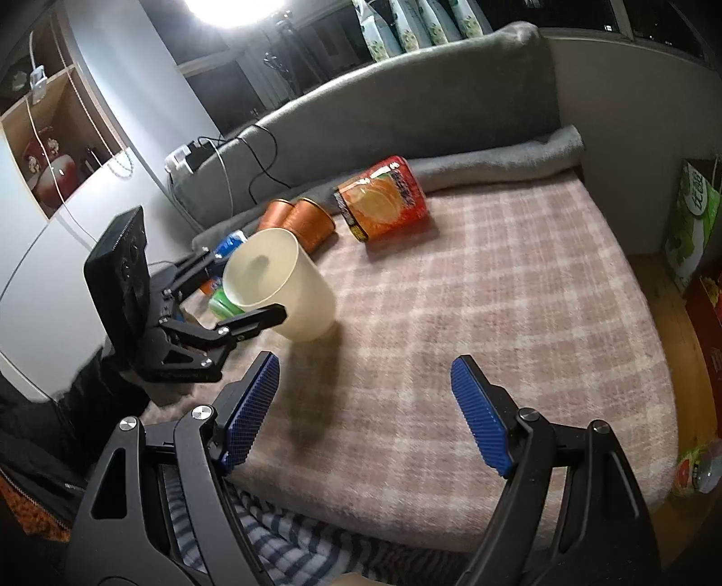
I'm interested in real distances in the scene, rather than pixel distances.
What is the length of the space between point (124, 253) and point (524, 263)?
0.329m

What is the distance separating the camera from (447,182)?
355 millimetres

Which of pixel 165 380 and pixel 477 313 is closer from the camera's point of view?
pixel 165 380

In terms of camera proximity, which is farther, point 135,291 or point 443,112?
point 443,112

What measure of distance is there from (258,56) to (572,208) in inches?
51.78

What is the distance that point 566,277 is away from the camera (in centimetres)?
20.1

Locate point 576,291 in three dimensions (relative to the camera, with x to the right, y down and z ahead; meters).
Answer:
(0.183, 0.006, 0.187)

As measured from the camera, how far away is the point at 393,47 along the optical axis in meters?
0.394

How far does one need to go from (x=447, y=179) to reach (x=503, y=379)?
277 millimetres

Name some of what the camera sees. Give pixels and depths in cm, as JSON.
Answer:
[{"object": "pink checked blanket", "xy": [497, 293], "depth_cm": 22.9}, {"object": "cup", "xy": [289, 289], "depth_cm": 21.4}]

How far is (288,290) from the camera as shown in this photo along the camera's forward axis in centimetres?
21.3

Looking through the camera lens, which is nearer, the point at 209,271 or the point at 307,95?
the point at 209,271

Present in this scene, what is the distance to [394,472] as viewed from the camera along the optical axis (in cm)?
16.4

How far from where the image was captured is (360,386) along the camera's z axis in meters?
0.227

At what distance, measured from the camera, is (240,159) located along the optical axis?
477 mm

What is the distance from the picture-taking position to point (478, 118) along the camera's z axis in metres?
0.322

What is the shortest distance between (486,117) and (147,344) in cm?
47.1

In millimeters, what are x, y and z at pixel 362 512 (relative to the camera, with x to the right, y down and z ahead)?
(0, 165, 151)
